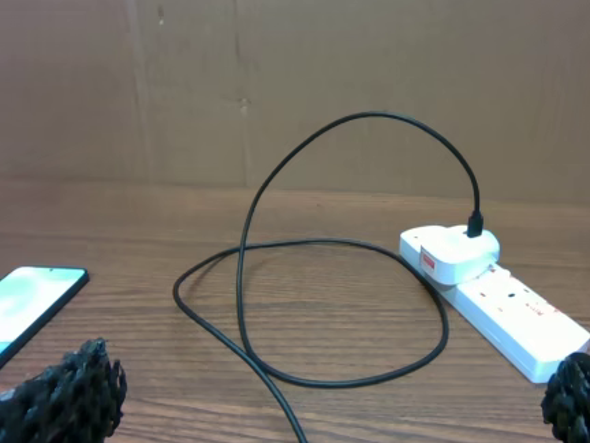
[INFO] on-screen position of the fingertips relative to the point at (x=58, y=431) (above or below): above
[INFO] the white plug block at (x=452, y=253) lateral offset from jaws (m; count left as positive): -0.092
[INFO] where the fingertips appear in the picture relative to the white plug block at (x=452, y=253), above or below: below
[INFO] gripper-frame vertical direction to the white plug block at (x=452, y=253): down
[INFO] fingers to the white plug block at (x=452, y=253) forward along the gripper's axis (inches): 10.5
